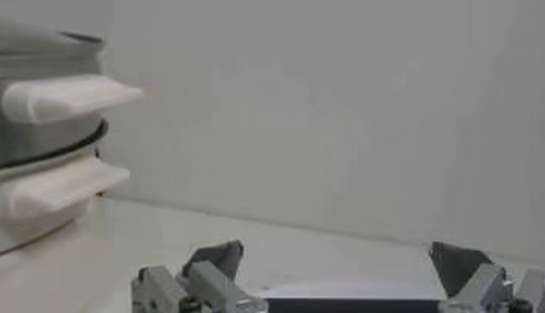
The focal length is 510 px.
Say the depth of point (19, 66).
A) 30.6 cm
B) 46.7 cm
A
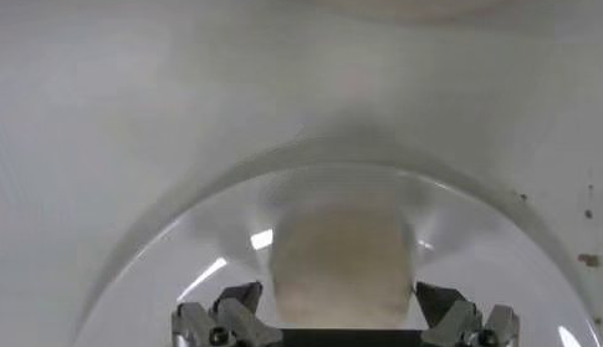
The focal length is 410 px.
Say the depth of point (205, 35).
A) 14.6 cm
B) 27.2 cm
B
